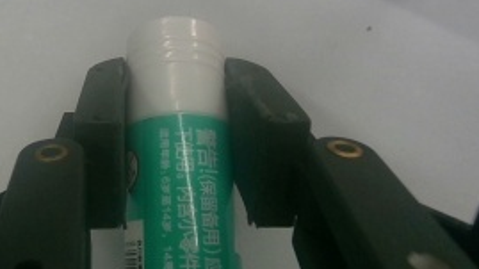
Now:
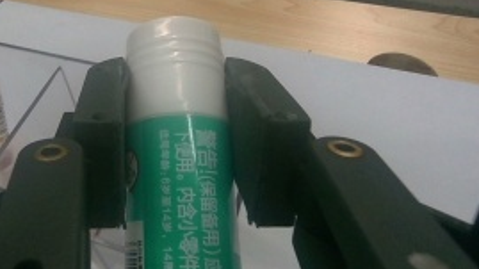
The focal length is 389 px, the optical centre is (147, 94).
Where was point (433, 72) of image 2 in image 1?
out of view
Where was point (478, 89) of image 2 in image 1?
out of view
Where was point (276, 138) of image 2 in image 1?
on the gripper
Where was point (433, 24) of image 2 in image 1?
out of view
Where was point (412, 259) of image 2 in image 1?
on the gripper
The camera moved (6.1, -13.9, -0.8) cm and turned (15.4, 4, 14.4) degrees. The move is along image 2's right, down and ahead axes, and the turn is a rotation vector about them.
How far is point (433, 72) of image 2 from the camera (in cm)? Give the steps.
Match in image 1: out of view, so can't triangulate
Depth by eye ≈ 29.1 cm
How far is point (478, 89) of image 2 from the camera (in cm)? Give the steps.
Match in image 1: out of view, so can't triangulate
Depth by eye ≈ 25.3 cm
